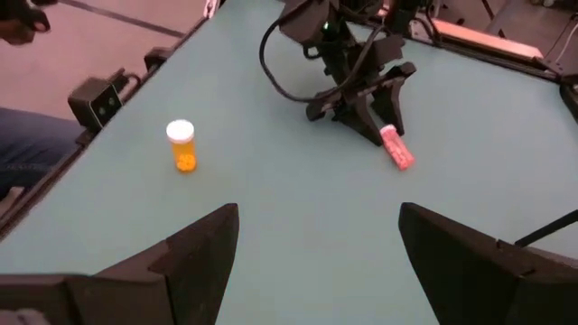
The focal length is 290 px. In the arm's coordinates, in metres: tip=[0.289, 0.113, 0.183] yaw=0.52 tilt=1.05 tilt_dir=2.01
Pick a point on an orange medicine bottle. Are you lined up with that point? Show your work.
Orange medicine bottle: at (179, 127)
Where the gripper would land if lowered vertically: (272, 322)
Offset right in the picture ≈ -0.108 m
Offset up in the picture ≈ 0.161 m
Picture right, in the arm's axes = (cos(yaw), sin(yaw)) = (cos(0.52), sin(0.52)) = (0.868, 0.497)
Picture up, in the arm's axes = (-sin(yaw), cos(yaw)) = (-0.497, 0.868)
Move = offset right × picture right + offset up × picture up = -0.108 × (0.868, 0.497) + 0.161 × (-0.497, 0.868) = (-0.174, 0.086) m
Target = tip + move = (0.289, 0.113) + (-0.174, 0.086) = (0.115, 0.199) m
Distance to move = √((-0.174)² + 0.086²) = 0.194 m
Lined up (within 0.02 m)? 0.194 ≥ 0.02, so no
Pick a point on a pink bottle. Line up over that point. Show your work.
Pink bottle: at (394, 144)
Where the gripper would land if lowered vertically: (272, 322)
Offset right in the picture ≈ 0.159 m
Offset up in the picture ≈ 0.223 m
Picture right, in the arm's axes = (cos(yaw), sin(yaw)) = (cos(0.52), sin(0.52)) = (0.868, 0.497)
Picture up, in the arm's axes = (-sin(yaw), cos(yaw)) = (-0.497, 0.868)
Move = offset right × picture right + offset up × picture up = 0.159 × (0.868, 0.497) + 0.223 × (-0.497, 0.868) = (0.027, 0.273) m
Target = tip + move = (0.289, 0.113) + (0.027, 0.273) = (0.316, 0.386) m
Distance to move = √(0.027² + 0.273²) = 0.274 m
Lined up before the move (within 0.02 m)? 0.274 ≥ 0.02, so no
